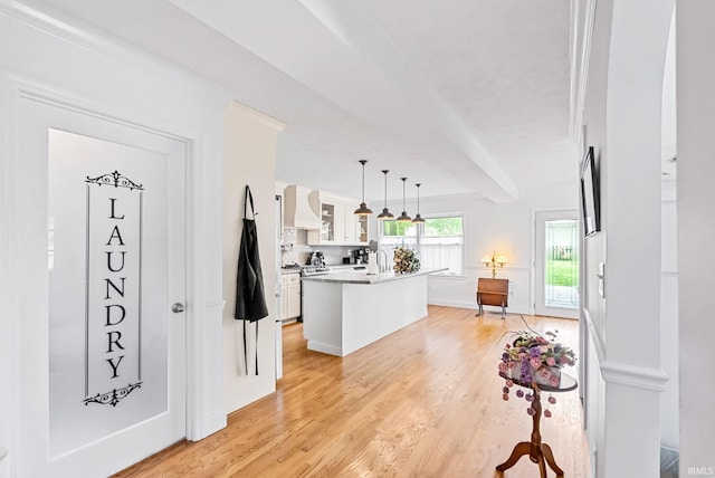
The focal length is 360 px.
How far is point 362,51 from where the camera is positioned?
178 cm

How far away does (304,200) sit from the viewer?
674cm

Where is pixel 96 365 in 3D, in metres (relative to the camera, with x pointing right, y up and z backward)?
(-1.46, -0.71, -2.01)

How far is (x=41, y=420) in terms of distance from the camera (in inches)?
69.8

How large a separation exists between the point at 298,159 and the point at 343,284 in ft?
5.47

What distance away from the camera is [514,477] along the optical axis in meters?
2.06

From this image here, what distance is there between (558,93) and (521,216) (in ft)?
14.8

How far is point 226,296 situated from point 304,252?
470cm

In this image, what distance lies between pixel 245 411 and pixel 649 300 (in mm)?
2750

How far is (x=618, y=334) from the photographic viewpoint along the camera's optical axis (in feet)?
3.68

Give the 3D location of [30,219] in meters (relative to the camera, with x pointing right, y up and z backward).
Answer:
(-1.57, 0.09, -1.72)

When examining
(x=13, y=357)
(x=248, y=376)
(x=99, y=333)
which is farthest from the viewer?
(x=248, y=376)

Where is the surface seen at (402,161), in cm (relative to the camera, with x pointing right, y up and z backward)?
(59, 101, -464)

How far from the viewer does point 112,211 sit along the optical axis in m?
2.08

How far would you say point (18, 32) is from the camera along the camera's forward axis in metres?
1.64

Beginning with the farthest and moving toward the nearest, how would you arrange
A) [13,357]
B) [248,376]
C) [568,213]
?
[568,213]
[248,376]
[13,357]

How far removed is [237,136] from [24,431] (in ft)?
7.15

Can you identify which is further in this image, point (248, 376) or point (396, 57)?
point (248, 376)

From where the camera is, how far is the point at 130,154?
2.16m

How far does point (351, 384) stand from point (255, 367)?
930 mm

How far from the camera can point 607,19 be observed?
114 centimetres

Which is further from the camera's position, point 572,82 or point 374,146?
point 374,146
